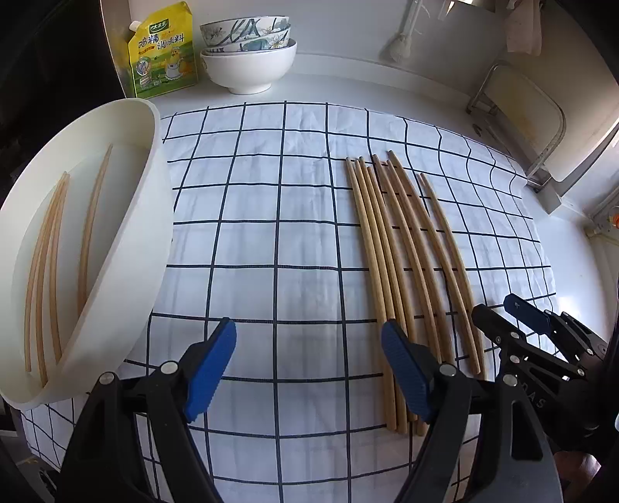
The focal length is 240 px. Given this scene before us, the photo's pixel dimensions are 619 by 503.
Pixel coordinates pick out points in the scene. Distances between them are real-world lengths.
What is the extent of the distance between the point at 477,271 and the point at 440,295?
0.061m

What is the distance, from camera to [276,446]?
11.6 centimetres

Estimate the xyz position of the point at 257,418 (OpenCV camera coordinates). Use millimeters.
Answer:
(-32, 100, 123)

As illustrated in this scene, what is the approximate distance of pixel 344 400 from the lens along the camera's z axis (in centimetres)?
13.4

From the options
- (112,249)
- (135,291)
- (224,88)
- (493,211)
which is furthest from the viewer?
(224,88)

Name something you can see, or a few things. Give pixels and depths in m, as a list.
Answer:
- cloth (270, 216): 0.185 m

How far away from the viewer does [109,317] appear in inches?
3.23

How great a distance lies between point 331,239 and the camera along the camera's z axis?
18.2cm

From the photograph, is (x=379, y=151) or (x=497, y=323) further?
(x=379, y=151)

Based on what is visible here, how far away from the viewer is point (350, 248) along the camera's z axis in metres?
0.181

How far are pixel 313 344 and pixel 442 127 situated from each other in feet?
1.236

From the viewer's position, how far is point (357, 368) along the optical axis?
14.4 cm

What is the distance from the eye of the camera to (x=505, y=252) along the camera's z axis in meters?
0.199

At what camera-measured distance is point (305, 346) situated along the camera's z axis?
0.147 m

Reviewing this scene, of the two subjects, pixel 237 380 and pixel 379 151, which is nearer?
pixel 237 380

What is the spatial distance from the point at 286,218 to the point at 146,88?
1.268 ft

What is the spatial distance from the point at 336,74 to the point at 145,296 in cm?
43.2

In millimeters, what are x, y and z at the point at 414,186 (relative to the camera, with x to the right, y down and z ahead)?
(109, -75, 219)
